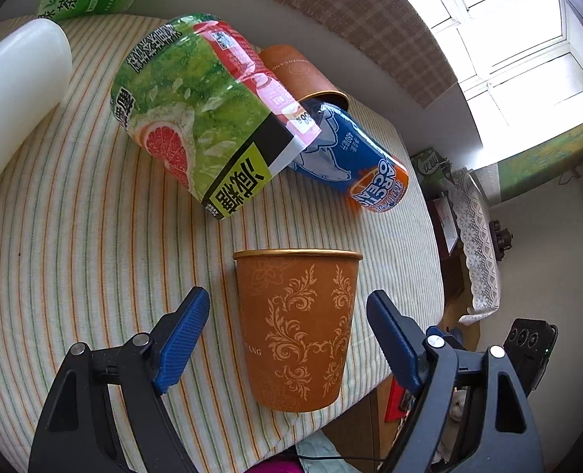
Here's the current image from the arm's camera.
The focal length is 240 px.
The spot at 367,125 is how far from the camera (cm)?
34.6 centimetres.
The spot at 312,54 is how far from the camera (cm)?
29.1 centimetres.
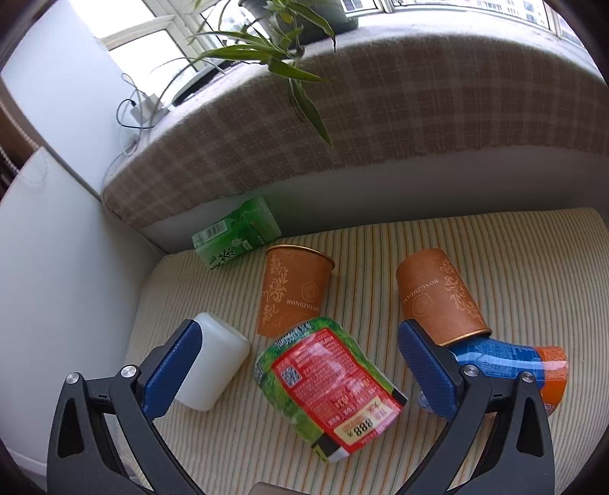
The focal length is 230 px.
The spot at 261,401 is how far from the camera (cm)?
20.5 centimetres.
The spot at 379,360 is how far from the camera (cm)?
18.7 centimetres.
